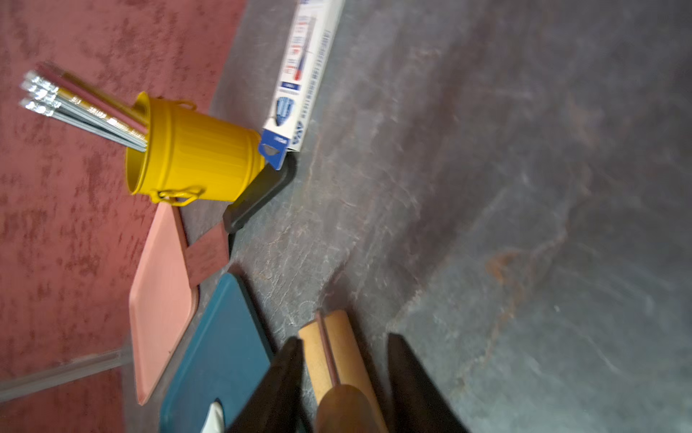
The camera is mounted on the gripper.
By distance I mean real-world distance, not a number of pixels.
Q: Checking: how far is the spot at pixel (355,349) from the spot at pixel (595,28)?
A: 0.216 m
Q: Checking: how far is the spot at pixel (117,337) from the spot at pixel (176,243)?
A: 0.555 m
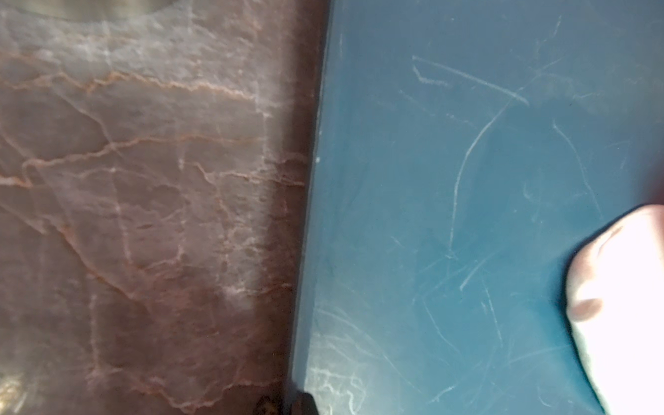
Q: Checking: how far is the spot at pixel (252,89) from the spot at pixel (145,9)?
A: 0.031 m
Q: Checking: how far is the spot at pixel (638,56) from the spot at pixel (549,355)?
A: 0.117 m
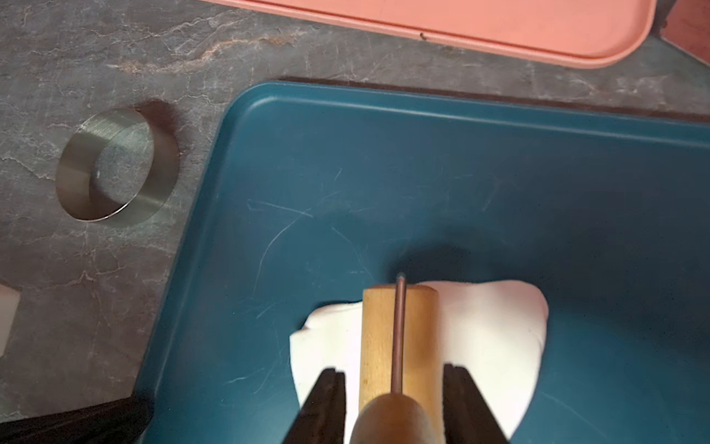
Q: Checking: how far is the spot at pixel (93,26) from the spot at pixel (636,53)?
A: 0.447 m
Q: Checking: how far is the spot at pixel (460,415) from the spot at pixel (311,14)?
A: 0.266 m
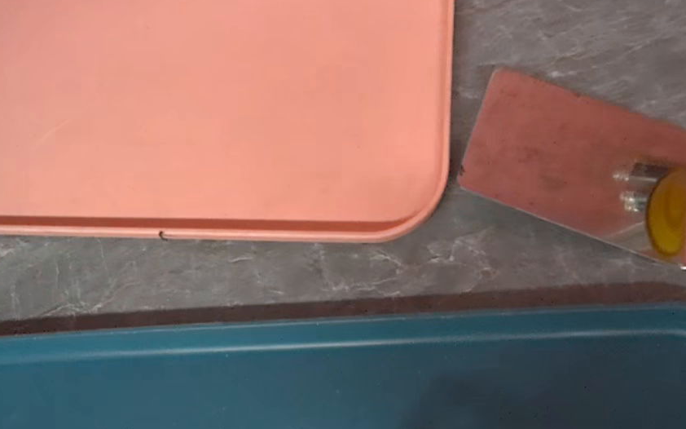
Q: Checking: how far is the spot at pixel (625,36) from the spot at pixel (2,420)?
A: 0.345 m
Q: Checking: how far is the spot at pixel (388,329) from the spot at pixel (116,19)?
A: 0.254 m
